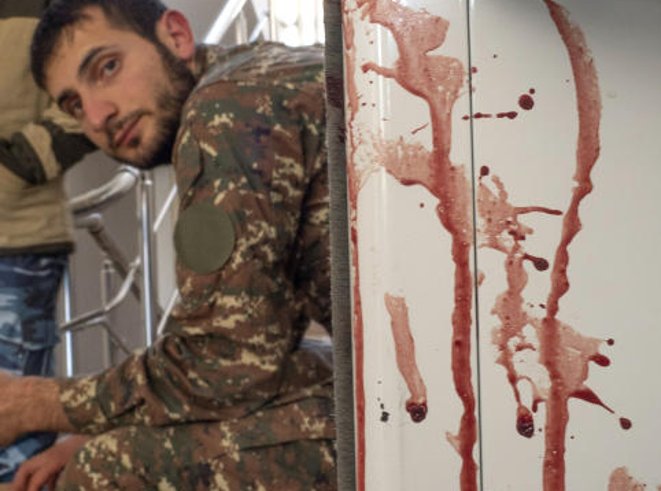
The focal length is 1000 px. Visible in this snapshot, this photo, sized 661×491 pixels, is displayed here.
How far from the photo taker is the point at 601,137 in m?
0.55

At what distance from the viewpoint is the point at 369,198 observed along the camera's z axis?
1.80 feet

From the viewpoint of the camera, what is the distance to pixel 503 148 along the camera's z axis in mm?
546

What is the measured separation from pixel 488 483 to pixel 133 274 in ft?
7.31

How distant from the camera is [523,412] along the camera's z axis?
1.80 feet

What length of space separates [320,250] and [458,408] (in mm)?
620

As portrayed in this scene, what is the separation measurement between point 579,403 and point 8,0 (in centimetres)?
179

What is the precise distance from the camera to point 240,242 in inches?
41.7

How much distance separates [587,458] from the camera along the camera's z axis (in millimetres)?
547

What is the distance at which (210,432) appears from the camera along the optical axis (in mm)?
1081

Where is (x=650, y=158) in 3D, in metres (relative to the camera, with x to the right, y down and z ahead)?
(0.17, -0.04, 0.55)

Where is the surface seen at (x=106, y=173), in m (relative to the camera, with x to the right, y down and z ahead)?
(-1.03, -0.33, 4.50)

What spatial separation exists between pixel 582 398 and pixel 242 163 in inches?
23.8

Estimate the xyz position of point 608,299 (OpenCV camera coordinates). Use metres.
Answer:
(0.14, 0.03, 0.55)

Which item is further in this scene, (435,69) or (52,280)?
(52,280)

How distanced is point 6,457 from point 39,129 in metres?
0.66

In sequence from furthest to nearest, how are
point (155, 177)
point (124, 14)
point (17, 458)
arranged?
point (155, 177)
point (17, 458)
point (124, 14)

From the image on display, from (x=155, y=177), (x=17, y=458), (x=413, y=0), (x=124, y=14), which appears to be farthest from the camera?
(x=155, y=177)

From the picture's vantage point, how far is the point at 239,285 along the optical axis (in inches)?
41.9

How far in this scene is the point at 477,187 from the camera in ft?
1.79

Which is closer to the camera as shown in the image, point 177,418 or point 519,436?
point 519,436

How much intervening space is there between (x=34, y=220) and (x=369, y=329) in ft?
5.10

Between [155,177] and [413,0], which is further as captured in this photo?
[155,177]
